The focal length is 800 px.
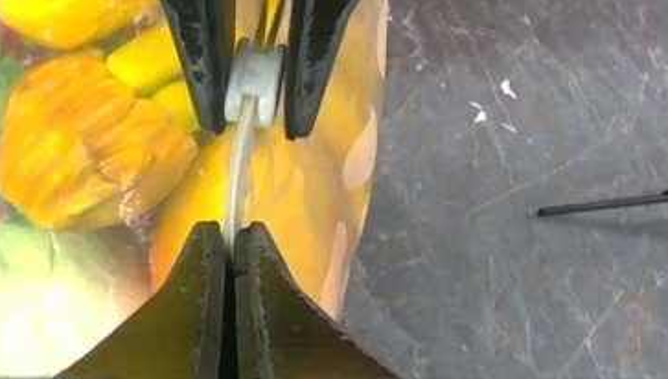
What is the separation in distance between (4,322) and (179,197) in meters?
0.06

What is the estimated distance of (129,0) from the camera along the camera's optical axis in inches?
7.45

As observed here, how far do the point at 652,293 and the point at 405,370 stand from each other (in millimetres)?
147

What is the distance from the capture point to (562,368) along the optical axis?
0.42 m

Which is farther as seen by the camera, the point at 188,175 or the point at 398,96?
the point at 398,96

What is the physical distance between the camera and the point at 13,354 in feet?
0.64

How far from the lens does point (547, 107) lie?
45.2 cm

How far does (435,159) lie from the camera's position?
0.42m

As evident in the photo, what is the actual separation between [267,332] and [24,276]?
0.12m

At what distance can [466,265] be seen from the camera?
1.356ft

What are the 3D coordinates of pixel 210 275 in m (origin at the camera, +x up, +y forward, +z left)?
(-0.012, 0.114, 0.018)

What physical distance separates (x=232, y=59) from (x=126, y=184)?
0.06m

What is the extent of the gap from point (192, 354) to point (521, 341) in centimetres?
34.9

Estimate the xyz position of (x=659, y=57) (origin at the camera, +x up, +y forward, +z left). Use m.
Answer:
(0.078, 0.486, -0.189)

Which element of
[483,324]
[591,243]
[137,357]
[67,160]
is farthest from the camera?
[591,243]

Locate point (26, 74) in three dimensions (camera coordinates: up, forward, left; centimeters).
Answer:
(3.0, 19.6, 7.9)

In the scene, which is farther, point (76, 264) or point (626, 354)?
point (626, 354)

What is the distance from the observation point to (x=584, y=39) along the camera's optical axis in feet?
1.55

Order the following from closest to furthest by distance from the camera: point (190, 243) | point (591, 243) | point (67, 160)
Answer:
point (190, 243) < point (67, 160) < point (591, 243)

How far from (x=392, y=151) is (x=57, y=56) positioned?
244 mm

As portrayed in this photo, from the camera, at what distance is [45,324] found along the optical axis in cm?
19.4

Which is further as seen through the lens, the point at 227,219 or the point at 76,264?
the point at 76,264

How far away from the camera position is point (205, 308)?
3.97 inches
